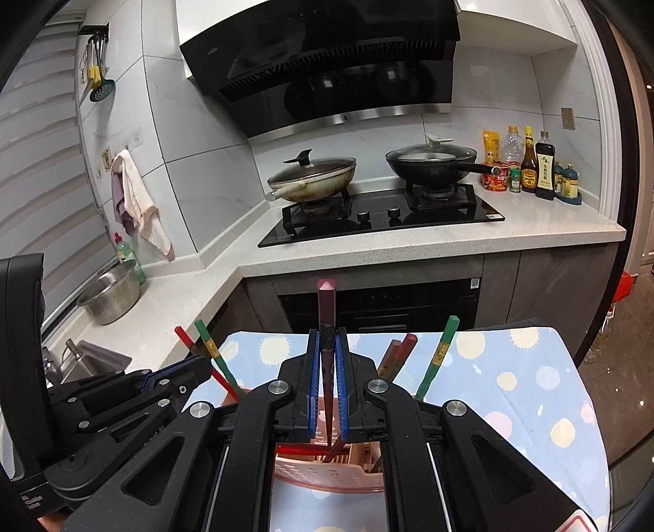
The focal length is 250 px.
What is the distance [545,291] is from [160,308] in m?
1.136

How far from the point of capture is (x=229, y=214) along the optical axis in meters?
0.889

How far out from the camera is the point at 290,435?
6.5 centimetres

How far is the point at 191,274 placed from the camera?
2.367 ft

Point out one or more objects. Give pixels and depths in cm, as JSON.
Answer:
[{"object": "holder", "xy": [331, 479], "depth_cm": 18.6}, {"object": "dark maroon chopstick", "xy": [327, 315], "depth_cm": 10.9}]

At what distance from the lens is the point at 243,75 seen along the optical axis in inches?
24.53

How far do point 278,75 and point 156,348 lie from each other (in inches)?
36.19

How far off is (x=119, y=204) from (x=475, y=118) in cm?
142.0

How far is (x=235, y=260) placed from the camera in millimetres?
734

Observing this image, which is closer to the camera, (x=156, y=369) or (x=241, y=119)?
(x=156, y=369)

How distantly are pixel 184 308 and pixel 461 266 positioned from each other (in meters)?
0.713

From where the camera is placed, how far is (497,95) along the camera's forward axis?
0.724 metres

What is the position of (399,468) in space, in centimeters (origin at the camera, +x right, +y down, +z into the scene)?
(1.7, 4.6, 4.5)

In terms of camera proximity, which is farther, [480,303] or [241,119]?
[241,119]

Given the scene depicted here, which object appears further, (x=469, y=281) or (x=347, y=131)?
(x=347, y=131)

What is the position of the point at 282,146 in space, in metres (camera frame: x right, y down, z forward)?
(-0.211, -0.592, 1.047)

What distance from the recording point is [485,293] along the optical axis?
0.625 meters

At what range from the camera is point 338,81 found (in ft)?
2.424
